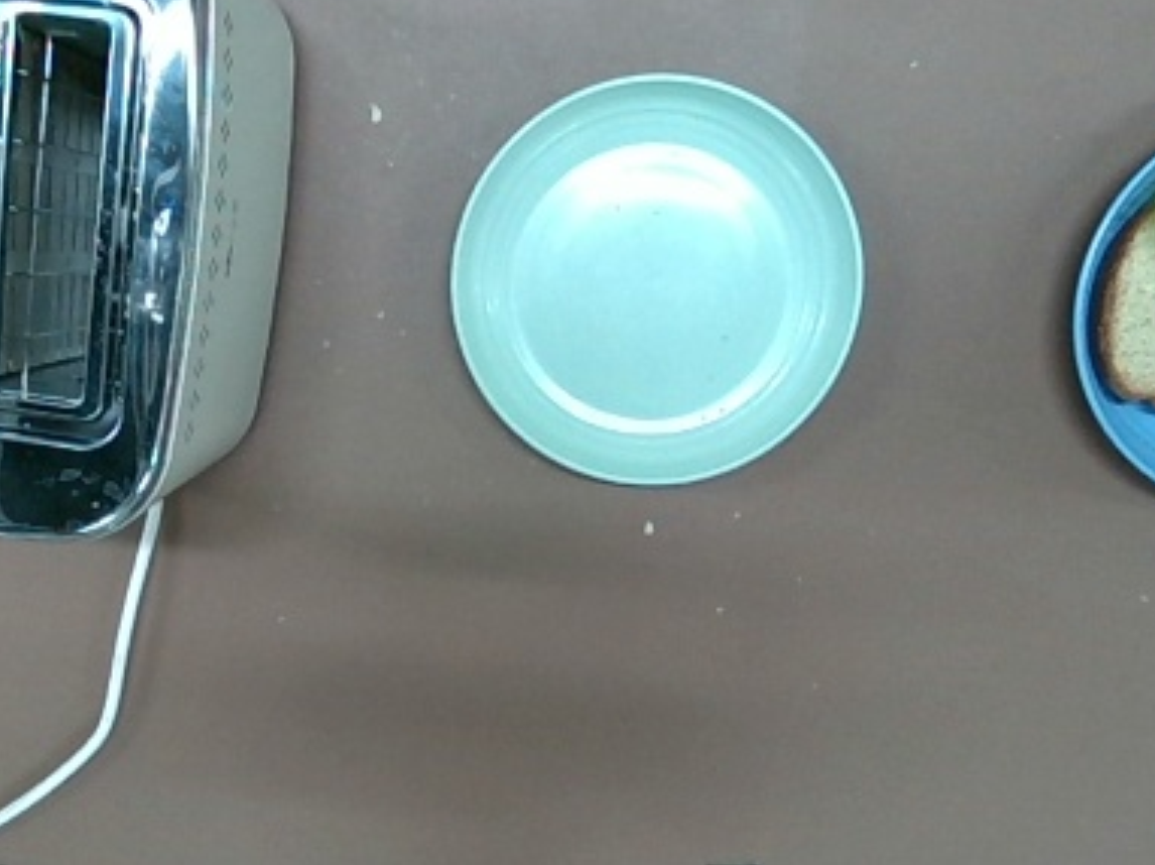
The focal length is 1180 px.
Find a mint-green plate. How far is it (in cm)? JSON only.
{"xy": [657, 279], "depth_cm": 58.4}
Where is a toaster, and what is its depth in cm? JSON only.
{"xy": [201, 164], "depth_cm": 42.2}
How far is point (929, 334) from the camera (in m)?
0.587
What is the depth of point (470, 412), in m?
0.608
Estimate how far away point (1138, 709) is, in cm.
61.0
